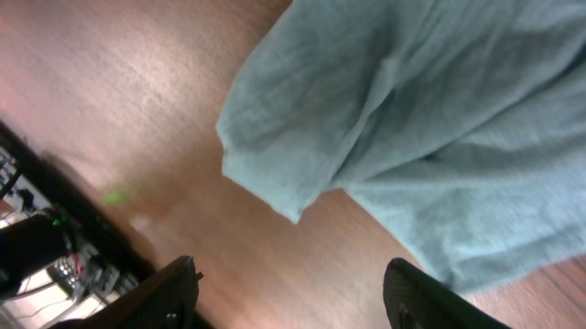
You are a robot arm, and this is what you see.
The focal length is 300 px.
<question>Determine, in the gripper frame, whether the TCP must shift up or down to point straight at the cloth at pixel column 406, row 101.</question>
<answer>Go up.</answer>
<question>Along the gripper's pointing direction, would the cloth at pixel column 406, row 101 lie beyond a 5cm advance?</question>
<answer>Yep.</answer>
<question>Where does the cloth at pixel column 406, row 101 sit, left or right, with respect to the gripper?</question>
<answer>Should be right.</answer>
